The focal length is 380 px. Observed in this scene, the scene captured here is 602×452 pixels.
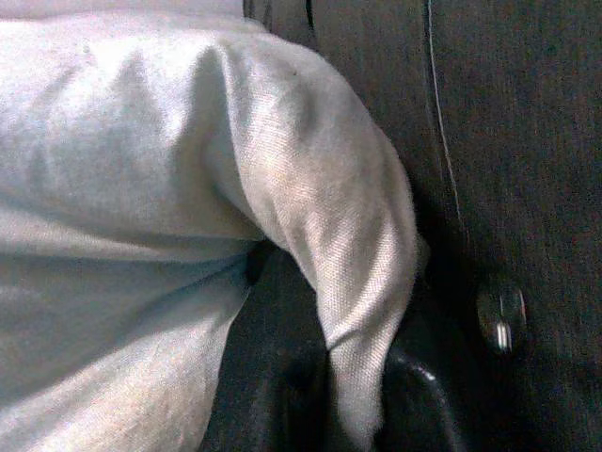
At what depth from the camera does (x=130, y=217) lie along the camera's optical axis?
0.069m

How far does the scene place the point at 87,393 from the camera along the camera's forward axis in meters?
0.084

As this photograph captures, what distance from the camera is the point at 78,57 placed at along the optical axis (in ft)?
0.230

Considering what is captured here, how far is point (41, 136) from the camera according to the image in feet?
0.212

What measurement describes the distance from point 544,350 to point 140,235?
79mm

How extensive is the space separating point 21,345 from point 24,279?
0.054 feet

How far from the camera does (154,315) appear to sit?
0.088 m

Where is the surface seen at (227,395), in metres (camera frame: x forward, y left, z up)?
(0.058, 0.011, -0.026)

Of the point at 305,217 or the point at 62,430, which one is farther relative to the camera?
the point at 62,430

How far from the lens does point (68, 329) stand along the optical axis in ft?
0.277

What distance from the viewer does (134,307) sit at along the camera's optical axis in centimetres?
8.6

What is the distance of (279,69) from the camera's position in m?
0.065

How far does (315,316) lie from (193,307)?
38 mm

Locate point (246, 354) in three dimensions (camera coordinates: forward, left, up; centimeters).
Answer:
(6.0, 0.9, -2.0)

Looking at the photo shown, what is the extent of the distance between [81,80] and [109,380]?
62 millimetres

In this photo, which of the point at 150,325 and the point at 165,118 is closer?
the point at 165,118

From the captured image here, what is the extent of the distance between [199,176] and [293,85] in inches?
0.89

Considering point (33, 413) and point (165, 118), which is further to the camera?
point (33, 413)

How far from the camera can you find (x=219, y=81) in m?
0.065

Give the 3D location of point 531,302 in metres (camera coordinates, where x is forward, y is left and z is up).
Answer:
(0.074, -0.044, -0.015)
